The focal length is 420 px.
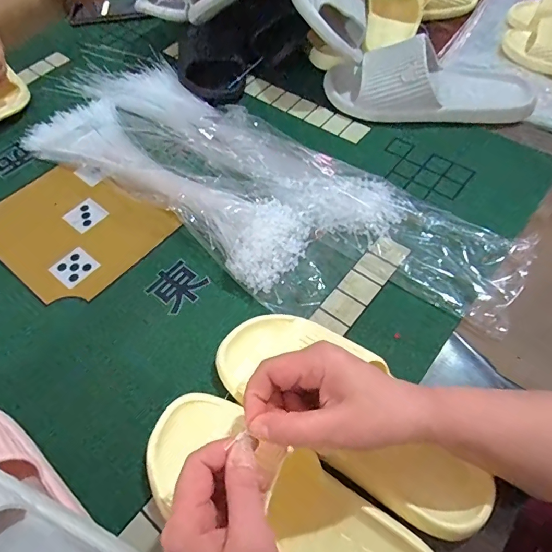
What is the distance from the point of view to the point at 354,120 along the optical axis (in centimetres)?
60.0

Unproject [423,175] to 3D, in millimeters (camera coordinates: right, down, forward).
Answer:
(188, -128, 531)

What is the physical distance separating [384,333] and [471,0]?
75.5 cm

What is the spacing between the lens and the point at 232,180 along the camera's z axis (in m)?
0.514

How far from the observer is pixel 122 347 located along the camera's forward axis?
42.9 centimetres

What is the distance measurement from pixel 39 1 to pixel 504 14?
1245 millimetres

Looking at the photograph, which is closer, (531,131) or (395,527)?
(395,527)

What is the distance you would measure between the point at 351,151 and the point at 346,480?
40.7 cm

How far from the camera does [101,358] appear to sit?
1.386 ft

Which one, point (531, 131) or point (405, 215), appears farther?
point (531, 131)

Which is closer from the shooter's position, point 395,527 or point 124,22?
point 395,527

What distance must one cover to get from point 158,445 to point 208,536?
0.122m

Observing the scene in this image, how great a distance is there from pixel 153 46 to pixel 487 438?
0.776 m

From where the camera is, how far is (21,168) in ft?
1.931

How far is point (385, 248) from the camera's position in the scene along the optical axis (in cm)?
47.1

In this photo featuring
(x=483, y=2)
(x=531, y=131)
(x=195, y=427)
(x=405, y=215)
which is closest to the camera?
(x=195, y=427)

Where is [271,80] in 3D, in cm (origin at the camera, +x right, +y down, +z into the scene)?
(-0.8, -31.9, 67.8)

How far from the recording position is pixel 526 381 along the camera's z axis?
39.8 centimetres

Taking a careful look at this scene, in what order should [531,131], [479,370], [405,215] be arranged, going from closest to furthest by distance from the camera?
[479,370]
[405,215]
[531,131]

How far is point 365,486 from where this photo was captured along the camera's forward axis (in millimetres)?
337

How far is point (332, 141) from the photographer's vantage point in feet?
1.908

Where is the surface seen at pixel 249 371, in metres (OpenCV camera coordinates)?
(-0.026, 0.091, 0.396)

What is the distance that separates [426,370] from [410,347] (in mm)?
26
